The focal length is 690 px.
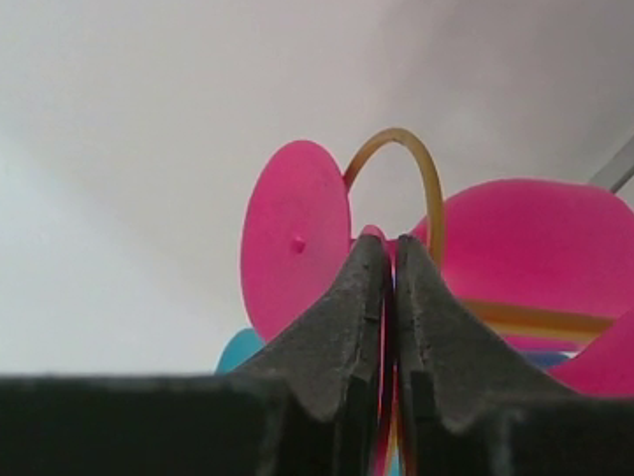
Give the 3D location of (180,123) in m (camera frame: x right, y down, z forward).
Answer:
(-0.088, -0.075, 0.452)

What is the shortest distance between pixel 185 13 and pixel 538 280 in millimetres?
247

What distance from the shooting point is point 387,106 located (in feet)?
1.539

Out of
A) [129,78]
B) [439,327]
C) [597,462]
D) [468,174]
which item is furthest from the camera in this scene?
[468,174]

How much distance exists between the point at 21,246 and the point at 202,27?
0.738 ft

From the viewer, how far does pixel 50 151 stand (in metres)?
0.453

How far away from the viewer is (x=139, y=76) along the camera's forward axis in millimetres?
418

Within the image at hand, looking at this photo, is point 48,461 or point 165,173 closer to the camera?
point 48,461

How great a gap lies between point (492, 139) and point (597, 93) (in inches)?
3.41

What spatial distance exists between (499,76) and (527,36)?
3.6 centimetres

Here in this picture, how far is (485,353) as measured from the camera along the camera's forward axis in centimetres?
8.4

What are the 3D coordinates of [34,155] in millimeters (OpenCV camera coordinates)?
(-177, -53, 452)

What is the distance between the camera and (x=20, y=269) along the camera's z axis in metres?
0.535

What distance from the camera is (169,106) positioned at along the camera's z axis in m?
0.439

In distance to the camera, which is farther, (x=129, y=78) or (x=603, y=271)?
(x=129, y=78)

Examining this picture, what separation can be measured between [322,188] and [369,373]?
158 mm

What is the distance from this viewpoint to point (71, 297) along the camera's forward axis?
573 millimetres

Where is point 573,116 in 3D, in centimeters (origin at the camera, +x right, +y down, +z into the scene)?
(19.8, -9.3, 50.5)

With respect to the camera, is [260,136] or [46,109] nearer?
[46,109]

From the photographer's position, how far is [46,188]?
477mm

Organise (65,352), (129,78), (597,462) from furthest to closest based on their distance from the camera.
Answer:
(65,352) → (129,78) → (597,462)

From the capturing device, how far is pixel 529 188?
291mm

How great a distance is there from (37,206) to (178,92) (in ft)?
0.444
